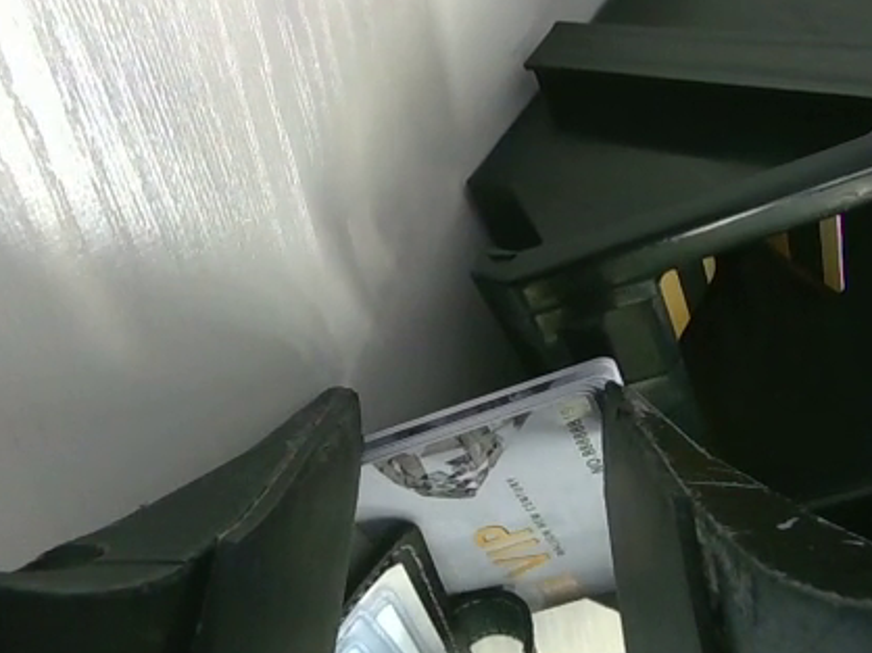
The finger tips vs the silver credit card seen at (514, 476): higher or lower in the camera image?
Higher.

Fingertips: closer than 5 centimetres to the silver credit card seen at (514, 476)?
Yes.

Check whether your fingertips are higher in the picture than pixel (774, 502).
Yes.

